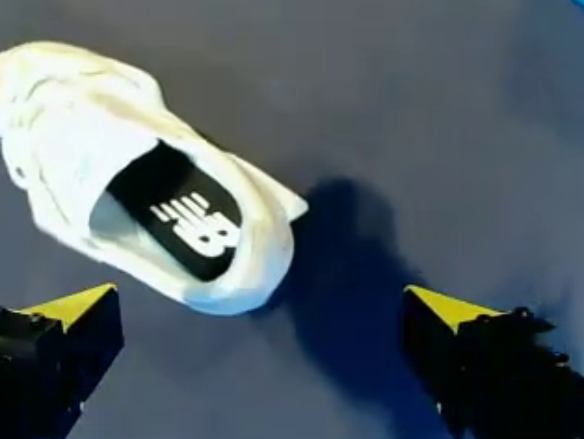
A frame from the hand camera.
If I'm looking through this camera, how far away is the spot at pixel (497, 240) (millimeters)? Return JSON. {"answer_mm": 285}
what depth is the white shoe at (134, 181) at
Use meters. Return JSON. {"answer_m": 0.25}
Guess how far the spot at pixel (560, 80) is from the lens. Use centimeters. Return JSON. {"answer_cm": 27}
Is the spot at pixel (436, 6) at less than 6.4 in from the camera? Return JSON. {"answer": false}
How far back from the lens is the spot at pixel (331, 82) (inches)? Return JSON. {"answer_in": 11}
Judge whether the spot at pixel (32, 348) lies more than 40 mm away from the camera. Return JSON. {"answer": true}
